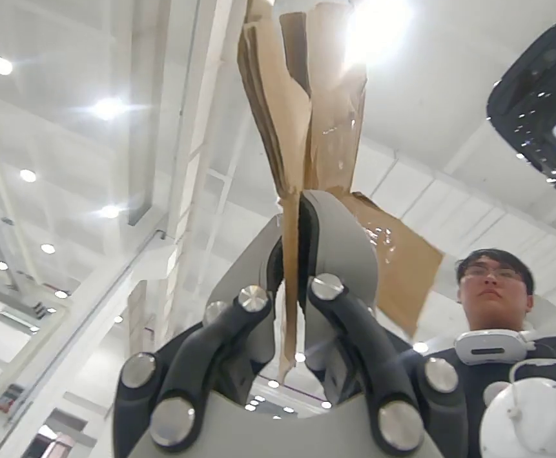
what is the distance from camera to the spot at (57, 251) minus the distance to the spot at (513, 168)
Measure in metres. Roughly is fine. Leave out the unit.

1.1

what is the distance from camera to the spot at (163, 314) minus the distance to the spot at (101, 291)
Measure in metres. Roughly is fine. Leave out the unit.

1.4

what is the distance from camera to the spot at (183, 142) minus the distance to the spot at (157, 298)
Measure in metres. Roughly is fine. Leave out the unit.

-1.8

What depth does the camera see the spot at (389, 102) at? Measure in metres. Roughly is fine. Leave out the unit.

4.4

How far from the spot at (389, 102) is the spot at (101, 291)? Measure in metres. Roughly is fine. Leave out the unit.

5.6

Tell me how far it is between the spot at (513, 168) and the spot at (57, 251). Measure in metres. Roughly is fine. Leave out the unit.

7.6

